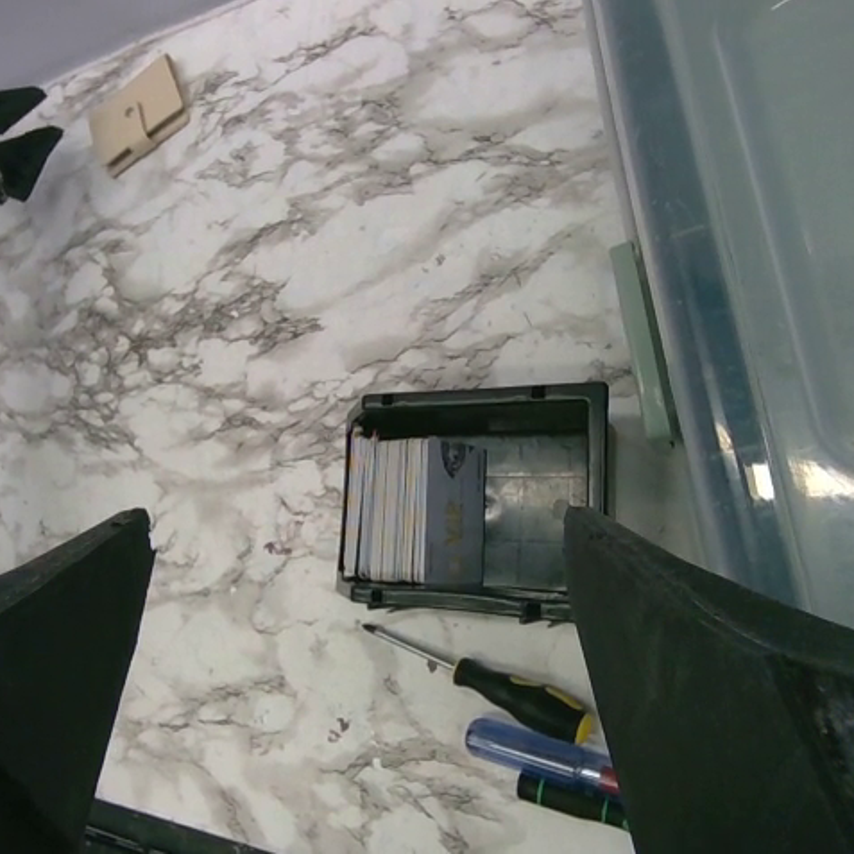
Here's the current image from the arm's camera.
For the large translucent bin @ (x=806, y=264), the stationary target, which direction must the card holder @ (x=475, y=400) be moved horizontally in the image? right
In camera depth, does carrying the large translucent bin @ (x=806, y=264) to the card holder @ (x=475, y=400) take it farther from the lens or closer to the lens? farther
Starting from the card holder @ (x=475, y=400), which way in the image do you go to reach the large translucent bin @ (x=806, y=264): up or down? up
